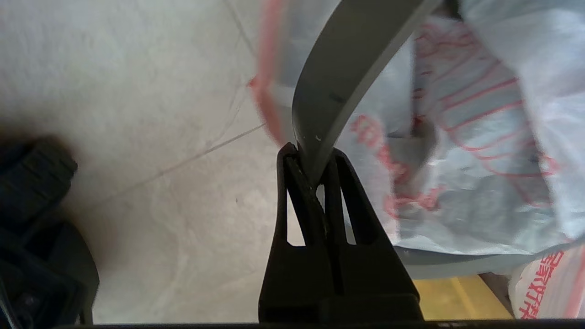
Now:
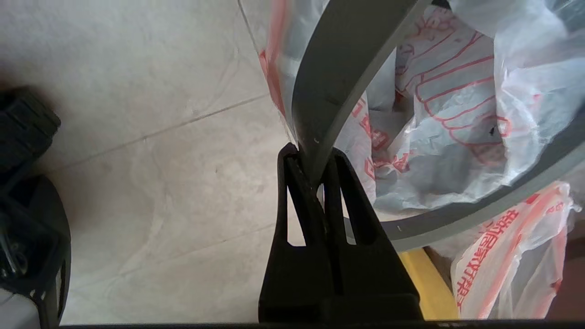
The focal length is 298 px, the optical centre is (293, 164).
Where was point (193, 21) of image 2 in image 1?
[196, 52]
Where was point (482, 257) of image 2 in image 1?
[547, 276]
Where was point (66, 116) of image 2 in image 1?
[84, 160]
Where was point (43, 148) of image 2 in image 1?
[60, 195]
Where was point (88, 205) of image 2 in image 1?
[114, 246]
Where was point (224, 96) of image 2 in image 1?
[235, 124]
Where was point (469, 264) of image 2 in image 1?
[531, 285]
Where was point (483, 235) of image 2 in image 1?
hidden
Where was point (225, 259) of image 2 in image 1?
[255, 290]
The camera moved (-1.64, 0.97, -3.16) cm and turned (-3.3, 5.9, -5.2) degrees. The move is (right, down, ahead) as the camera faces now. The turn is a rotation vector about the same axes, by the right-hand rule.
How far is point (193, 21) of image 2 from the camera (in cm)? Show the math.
Same point in image 1: (196, 52)
Lens distortion: small
Without the rotation = (196, 52) rotated by (3.3, -5.9, 5.2) degrees = (170, 17)
Disparity in x = 170 - 193 = -23 px
Pixels from centre = 170 - 293 = -123 px
Depth = (focal length × move right - pixels from centre × move ahead) / disparity = (298 × (-1.64) - (-123) × (-3.16)) / (-23) = (-488.72 - 388.68) / (-23) = -877.4 / (-23) = 38.1 cm
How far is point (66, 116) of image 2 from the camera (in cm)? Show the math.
Same point in image 1: (84, 160)
Lens distortion: small
Without the rotation = (84, 160) rotated by (3.3, -5.9, 5.2) degrees = (36, 120)
Disparity in x = 36 - 66 = -30 px
Pixels from centre = 36 - 293 = -257 px
Depth = (focal length × move right - pixels from centre × move ahead) / disparity = (298 × (-1.64) - (-257) × (-3.16)) / (-30) = (-488.72 - 812.12) / (-30) = -1300.84 / (-30) = 43.4 cm
